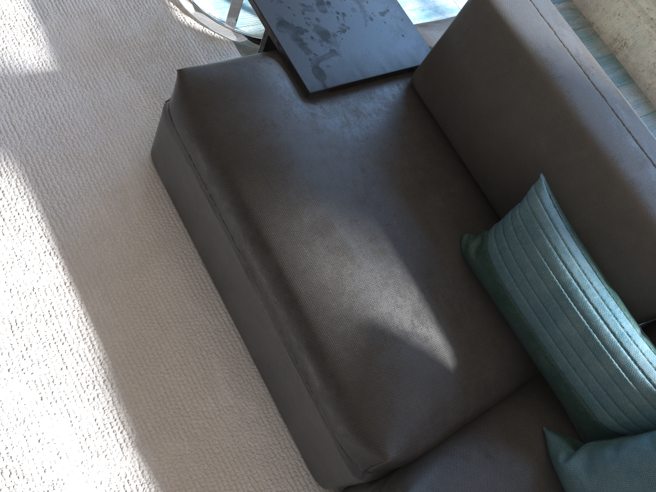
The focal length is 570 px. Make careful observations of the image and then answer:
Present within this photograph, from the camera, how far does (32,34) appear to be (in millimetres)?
1588

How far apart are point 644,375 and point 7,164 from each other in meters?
1.49

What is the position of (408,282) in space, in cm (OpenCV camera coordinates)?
(17, 8, 120)

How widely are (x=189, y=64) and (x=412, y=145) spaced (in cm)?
78

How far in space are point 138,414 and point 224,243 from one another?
0.43 m

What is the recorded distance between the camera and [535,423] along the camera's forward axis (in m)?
1.18

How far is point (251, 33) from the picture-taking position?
187 centimetres

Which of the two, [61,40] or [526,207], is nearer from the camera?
[526,207]

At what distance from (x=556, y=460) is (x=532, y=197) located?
0.52 metres

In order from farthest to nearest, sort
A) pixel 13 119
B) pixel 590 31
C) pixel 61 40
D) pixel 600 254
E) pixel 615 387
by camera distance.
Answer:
pixel 590 31, pixel 61 40, pixel 13 119, pixel 600 254, pixel 615 387

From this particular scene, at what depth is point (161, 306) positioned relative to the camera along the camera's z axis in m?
1.39

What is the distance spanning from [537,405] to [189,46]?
141cm

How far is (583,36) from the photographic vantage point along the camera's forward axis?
2.52m

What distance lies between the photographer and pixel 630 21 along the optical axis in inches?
96.1

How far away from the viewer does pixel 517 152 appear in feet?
4.07

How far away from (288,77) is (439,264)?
56 cm

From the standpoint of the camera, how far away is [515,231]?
115 centimetres

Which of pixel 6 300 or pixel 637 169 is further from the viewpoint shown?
pixel 6 300

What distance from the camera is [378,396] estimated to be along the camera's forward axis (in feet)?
3.60

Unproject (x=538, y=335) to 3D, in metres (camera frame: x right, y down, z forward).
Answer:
(0.42, 0.18, 1.14)

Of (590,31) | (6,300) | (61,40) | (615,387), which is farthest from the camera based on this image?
(590,31)

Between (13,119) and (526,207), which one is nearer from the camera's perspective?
(526,207)

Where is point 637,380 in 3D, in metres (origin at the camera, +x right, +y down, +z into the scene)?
(0.58, 0.25, 1.06)
